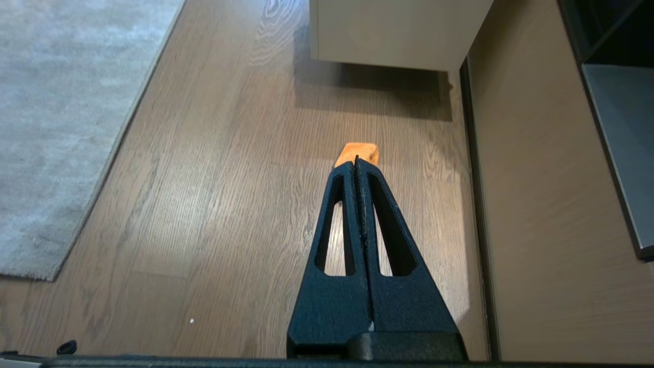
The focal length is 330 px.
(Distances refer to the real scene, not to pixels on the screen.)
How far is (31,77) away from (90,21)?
25.9cm

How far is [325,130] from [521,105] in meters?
0.457

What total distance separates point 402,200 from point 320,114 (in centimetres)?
32.5

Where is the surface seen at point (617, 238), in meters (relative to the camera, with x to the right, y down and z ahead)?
(0.349, 0.070, 0.385)

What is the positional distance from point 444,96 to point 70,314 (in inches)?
41.45

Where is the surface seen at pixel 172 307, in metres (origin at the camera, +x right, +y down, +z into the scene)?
(-0.319, 0.263, 0.674)

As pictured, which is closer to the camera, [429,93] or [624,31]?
[624,31]

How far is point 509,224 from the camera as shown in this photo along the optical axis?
0.626 m

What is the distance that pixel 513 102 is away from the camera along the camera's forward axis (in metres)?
0.656

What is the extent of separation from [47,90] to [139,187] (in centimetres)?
44.1

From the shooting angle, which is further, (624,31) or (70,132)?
(70,132)

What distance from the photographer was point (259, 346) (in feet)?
2.112

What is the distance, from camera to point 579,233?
446 mm

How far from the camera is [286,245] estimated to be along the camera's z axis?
737 mm

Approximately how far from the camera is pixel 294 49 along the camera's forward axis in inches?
39.99

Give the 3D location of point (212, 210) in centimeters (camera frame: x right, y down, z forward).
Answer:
(-27.0, 6.8, 77.2)

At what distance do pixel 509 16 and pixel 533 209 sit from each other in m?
0.437

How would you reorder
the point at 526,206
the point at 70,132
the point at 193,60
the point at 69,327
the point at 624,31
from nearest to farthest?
the point at 624,31
the point at 526,206
the point at 69,327
the point at 70,132
the point at 193,60

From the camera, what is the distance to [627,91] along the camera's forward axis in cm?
46.0

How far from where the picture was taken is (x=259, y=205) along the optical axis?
780 mm

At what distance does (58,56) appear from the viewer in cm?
97.2

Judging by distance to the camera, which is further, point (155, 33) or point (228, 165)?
point (155, 33)

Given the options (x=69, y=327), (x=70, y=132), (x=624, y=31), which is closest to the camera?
(x=624, y=31)
